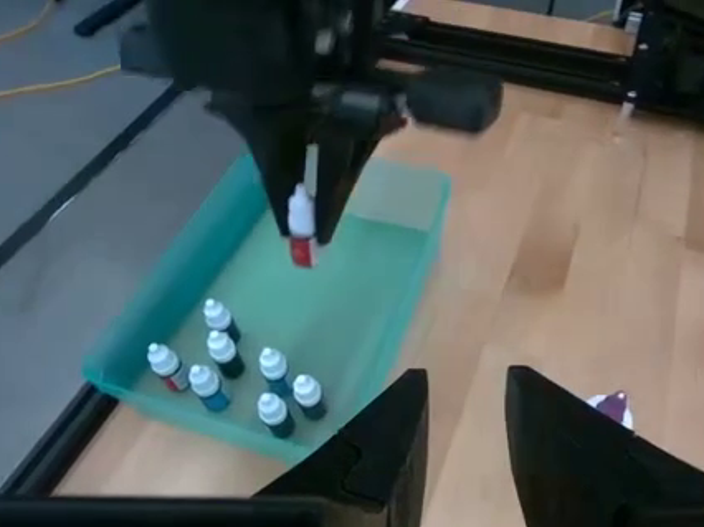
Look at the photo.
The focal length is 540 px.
For alignment with the white cap at (x=270, y=403), what lateral step should the arm take?
left by 10.6 cm
Is the small white-capped bottle at (x=306, y=385) positioned less than 60 cm from the arm's fingertips?
yep
How far ahead of the fingertips is the white cap at (x=270, y=403), measured along the gripper's pointing direction?
roughly 20.8 cm
